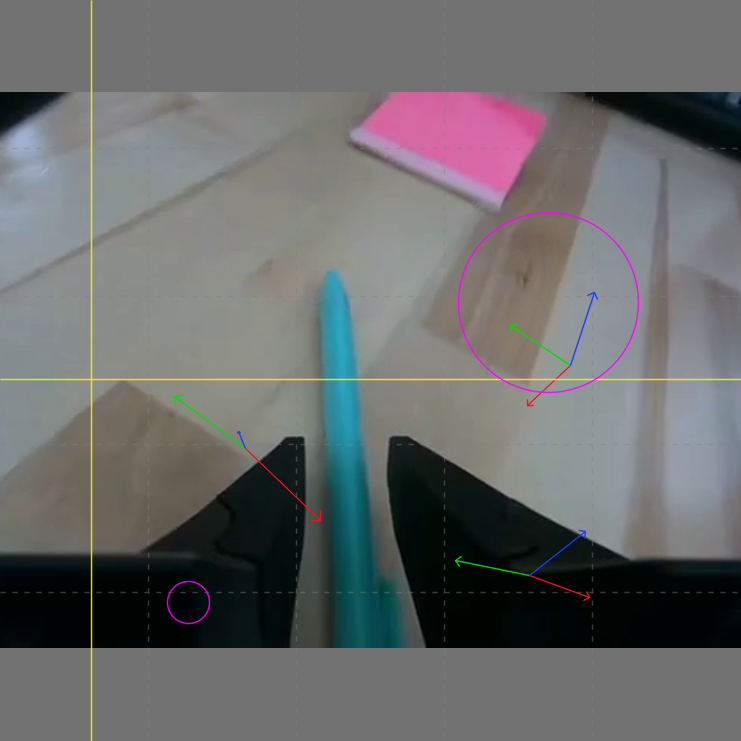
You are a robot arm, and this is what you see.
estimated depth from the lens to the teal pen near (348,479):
0.113 metres
